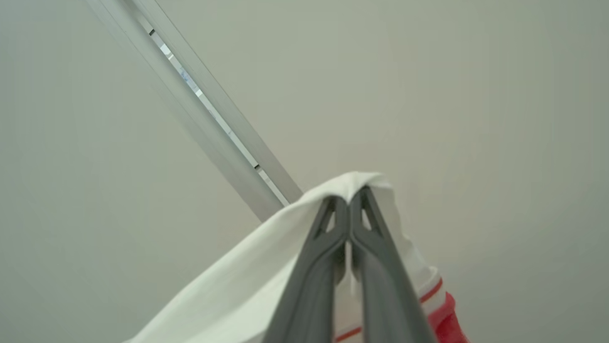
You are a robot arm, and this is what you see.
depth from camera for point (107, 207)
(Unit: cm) It's about 55.4 cm away.
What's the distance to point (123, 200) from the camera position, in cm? The camera is 54.2 cm from point (123, 200).
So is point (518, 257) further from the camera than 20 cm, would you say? yes
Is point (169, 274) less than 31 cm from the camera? no
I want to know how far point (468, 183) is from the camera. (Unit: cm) Point (468, 183) sits about 37.0 cm away.
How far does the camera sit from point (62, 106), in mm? Close to 516 mm.
